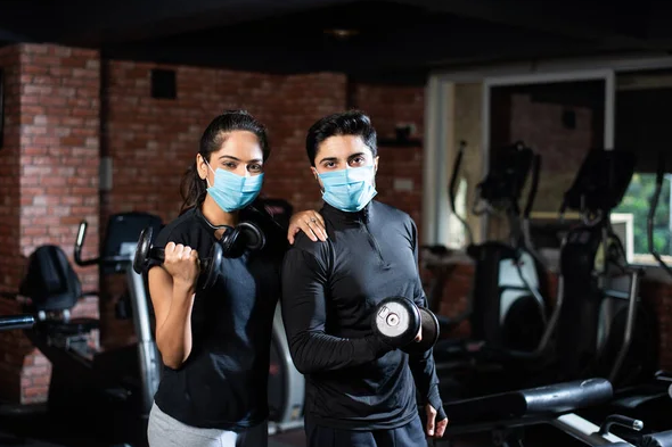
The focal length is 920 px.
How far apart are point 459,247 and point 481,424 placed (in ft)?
16.6

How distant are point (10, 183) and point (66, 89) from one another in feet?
2.42

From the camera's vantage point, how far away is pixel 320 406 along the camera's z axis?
2183mm

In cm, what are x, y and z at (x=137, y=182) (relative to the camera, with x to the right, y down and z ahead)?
(-153, -32, 712)

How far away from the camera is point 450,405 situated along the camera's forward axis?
3.09 metres

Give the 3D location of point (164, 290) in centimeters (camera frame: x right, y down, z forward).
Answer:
(-40, 16, 214)

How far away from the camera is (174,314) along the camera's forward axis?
6.83 ft

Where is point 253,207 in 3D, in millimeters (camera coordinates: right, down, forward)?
(-212, -41, 2371)

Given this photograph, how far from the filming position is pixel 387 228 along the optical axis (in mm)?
2281

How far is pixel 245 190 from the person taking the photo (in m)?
2.26

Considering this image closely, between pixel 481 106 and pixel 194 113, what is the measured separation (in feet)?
8.12

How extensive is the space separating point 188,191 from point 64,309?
3.61 metres

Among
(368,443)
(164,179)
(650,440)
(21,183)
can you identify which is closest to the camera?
(368,443)

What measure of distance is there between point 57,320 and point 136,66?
7.26 ft

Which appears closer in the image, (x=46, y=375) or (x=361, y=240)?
(x=361, y=240)

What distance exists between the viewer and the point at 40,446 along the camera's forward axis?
5.10 meters

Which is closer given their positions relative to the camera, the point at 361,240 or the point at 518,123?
the point at 361,240

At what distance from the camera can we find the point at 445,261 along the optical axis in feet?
26.0

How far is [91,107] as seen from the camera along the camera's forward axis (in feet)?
20.9

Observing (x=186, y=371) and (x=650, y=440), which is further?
(x=650, y=440)

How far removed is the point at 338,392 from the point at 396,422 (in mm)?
162

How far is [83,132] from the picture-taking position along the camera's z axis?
6.34 m

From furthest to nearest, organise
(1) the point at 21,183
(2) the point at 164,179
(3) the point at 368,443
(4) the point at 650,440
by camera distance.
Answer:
(2) the point at 164,179 > (1) the point at 21,183 > (4) the point at 650,440 > (3) the point at 368,443
